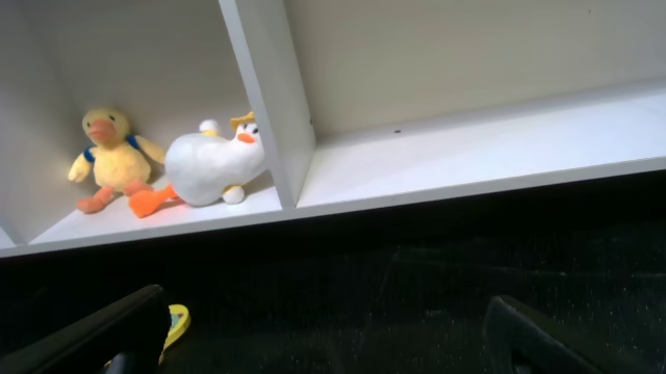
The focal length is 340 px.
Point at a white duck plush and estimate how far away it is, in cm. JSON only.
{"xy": [213, 164], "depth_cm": 33.4}
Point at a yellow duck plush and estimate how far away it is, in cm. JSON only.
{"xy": [114, 159], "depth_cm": 42.3}
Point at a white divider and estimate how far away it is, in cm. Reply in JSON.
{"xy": [255, 17], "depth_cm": 28.2}
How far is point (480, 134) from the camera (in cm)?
38.2
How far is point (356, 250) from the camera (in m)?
0.383
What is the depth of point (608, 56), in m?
0.421
